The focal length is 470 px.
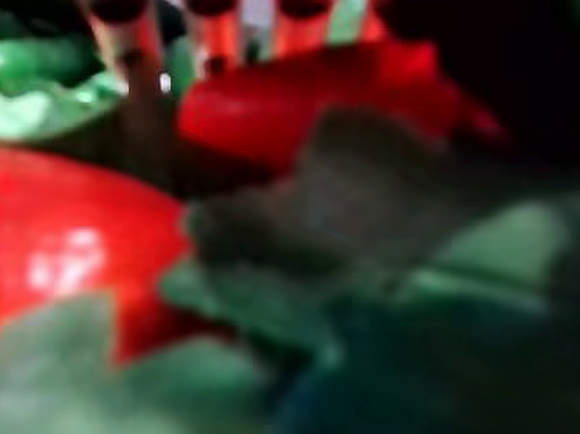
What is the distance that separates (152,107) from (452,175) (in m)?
0.069

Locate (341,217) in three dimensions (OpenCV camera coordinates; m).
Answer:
(0.006, 0.000, 0.057)

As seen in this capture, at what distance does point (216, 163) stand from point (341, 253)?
0.037m

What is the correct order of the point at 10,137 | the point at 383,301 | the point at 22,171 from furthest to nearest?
the point at 10,137 > the point at 22,171 > the point at 383,301

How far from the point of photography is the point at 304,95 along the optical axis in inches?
2.87

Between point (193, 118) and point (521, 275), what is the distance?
6.0cm

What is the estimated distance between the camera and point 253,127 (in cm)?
7.5

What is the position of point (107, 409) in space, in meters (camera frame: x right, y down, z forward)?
(-0.017, 0.018, 0.043)

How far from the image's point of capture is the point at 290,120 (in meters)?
0.072

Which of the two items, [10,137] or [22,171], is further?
[10,137]

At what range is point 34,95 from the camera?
0.439 feet

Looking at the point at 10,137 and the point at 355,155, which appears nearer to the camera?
the point at 355,155

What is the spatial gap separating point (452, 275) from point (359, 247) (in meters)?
0.010

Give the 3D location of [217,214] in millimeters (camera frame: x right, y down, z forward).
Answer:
(-9, 0, 60)

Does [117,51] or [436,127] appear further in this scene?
[117,51]

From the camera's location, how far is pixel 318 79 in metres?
0.074

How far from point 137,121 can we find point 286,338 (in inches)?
2.71

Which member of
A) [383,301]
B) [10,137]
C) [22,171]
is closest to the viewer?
[383,301]

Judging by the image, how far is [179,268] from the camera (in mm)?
55

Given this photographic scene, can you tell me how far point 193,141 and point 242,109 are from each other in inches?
0.52

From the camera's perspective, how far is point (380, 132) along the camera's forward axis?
0.059 m

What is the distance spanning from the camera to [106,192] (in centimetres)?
6.3

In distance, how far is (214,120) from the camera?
81mm
